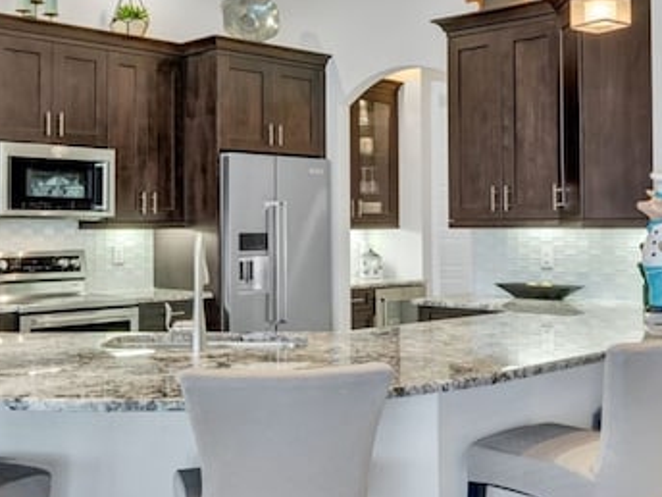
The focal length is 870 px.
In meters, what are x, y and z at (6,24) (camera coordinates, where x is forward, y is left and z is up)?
(4.81, 1.82, 1.25)

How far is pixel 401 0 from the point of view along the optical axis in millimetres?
5696

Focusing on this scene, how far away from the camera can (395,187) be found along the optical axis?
7.13m

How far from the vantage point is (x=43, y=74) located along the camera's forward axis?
16.3 feet

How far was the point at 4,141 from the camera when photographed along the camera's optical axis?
4802 millimetres

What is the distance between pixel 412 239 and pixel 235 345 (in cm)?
451

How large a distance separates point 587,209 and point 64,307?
111 inches

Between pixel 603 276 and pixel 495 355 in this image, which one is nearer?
pixel 495 355

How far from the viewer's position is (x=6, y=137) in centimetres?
483

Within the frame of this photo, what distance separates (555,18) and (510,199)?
943 mm

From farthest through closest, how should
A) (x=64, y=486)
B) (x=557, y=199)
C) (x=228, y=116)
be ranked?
(x=228, y=116), (x=557, y=199), (x=64, y=486)

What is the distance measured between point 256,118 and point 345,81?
0.78 m

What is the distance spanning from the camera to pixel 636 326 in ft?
11.4

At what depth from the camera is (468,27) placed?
189 inches

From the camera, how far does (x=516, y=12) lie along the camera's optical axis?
15.0 feet

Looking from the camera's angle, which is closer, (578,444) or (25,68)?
(578,444)

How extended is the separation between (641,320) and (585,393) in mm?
728

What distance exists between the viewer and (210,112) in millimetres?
5481

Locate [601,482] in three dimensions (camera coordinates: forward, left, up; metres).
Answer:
(2.27, -0.70, -0.61)

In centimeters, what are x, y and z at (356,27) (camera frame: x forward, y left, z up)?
(597, -18, 151)

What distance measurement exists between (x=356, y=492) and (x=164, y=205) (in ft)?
12.9

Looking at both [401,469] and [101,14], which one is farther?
[101,14]

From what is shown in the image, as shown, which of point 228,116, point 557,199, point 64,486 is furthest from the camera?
point 228,116
